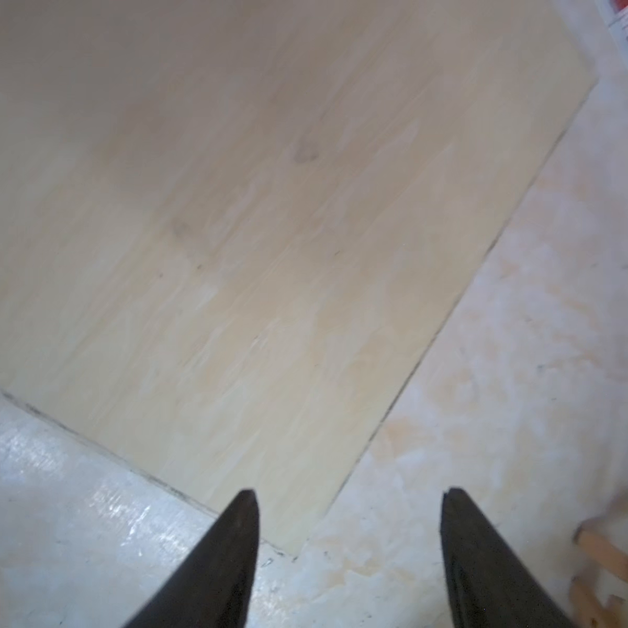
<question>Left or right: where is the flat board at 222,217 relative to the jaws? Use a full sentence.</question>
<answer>Aligning the TCP with the flat board at 222,217 requires a shift to the left.</answer>
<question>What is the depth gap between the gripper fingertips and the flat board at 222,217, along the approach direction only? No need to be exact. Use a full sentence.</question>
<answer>The flat board at 222,217 lies ahead of the gripper tips, along the gripper axis, by 15 centimetres.</answer>
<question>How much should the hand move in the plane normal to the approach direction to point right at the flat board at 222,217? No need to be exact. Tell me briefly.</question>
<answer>Go 8 centimetres left and 4 centimetres up.</answer>
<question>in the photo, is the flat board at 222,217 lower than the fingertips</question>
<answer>No.</answer>
